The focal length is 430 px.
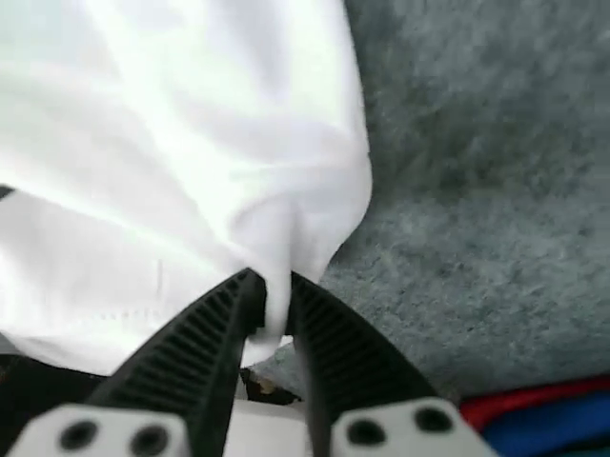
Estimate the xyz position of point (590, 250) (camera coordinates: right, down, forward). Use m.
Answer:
(0.101, 0.010, 0.151)

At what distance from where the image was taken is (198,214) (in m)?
0.142

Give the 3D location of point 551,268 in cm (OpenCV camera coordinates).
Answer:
(9.1, 1.7, 15.7)

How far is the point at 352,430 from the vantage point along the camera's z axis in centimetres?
7.5

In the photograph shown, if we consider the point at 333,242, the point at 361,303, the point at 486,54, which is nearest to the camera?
the point at 486,54

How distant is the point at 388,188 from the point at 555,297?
86 mm

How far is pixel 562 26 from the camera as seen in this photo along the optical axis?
10.4 cm

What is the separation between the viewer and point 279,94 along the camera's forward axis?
4.50 inches

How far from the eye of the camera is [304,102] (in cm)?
11.4

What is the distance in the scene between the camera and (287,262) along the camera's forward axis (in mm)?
130

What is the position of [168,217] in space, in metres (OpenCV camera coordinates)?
(-0.044, -0.002, 0.145)

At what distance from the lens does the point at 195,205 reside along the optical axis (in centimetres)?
14.1

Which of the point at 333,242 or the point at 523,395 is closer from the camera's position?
the point at 333,242

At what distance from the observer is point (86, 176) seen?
13.8 centimetres

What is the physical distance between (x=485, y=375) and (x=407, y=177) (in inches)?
4.91

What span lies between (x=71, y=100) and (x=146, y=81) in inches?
1.02

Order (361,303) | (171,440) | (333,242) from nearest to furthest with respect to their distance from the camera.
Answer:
(171,440)
(333,242)
(361,303)

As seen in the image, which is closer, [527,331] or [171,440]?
[171,440]

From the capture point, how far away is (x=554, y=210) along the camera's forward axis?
14.0 cm

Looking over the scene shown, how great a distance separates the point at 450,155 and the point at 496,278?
0.060m

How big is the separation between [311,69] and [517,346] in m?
0.153

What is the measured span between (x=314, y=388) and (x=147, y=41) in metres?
0.093
